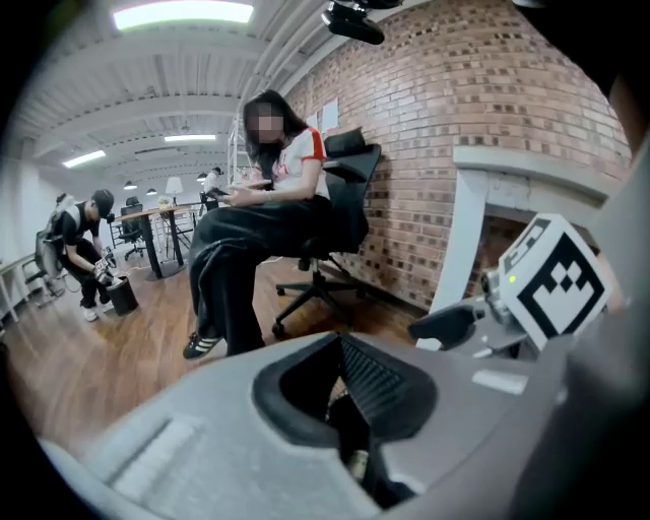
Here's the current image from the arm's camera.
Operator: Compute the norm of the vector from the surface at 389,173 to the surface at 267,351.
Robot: Approximately 100.0 cm.
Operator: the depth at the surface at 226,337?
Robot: Approximately 41.8 cm.
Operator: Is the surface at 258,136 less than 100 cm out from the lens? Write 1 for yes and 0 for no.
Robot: 1
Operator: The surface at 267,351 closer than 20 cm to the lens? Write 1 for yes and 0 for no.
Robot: 1
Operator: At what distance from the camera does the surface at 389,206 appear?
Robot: Approximately 86.3 cm.
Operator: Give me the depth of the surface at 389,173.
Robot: Approximately 81.2 cm.
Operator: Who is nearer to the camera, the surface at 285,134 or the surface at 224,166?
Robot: The surface at 285,134.
